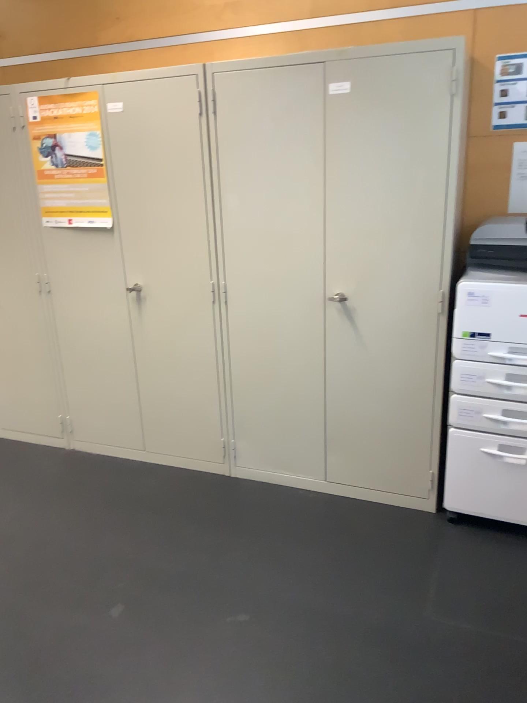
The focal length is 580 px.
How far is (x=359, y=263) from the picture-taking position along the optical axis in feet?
7.84

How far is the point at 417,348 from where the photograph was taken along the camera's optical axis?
2.39 m

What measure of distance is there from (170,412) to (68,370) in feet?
2.08

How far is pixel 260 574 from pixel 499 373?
1186mm

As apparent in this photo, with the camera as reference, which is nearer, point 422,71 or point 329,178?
point 422,71

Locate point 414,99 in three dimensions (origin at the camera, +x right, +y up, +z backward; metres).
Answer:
(0.56, 0.90, -2.14)

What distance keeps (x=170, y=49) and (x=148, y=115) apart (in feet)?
2.07

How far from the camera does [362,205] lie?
7.59ft

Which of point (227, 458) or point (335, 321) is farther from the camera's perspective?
point (227, 458)

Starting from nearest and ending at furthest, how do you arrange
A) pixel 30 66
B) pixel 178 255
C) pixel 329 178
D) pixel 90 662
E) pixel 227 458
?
pixel 90 662 → pixel 329 178 → pixel 178 255 → pixel 227 458 → pixel 30 66

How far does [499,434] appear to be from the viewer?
2275 millimetres

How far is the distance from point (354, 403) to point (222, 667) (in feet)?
3.89

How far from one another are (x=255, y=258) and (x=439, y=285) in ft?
2.57

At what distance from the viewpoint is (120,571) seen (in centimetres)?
228

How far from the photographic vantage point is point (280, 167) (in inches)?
94.1

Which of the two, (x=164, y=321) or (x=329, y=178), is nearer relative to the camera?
(x=329, y=178)

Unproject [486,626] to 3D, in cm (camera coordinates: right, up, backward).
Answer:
(75, -94, -195)

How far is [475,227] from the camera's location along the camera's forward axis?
262 centimetres

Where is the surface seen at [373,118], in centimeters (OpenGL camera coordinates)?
(42, 85, -220)

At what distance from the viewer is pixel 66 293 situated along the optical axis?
300 centimetres

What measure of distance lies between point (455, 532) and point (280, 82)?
6.43 feet

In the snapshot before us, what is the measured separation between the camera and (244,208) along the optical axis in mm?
2500

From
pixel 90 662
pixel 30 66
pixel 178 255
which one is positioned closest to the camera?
pixel 90 662
